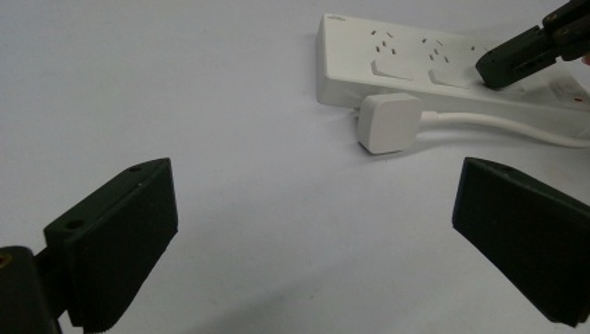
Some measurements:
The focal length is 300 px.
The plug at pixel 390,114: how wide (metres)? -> 0.039 metres wide.
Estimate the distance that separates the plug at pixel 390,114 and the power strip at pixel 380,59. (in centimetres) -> Best guess: 6.3 centimetres.
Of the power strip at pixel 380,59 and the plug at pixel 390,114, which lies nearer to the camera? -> The plug, by the look of it.
